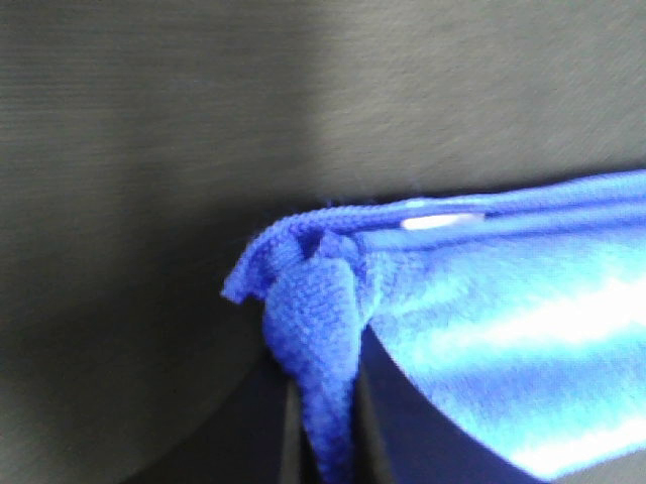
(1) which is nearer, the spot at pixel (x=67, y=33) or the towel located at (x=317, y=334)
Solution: It looks like the towel located at (x=317, y=334) is nearer.
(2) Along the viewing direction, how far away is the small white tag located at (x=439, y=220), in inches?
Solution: The camera is 5 inches from the small white tag located at (x=439, y=220).
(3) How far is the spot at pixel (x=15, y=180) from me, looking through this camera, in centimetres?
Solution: 11 centimetres.
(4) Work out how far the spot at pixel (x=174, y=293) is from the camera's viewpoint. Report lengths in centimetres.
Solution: Estimated at 13 centimetres.
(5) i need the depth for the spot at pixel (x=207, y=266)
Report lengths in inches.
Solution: The depth is 5 inches.
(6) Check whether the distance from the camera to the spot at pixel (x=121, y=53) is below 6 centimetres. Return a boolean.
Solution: False
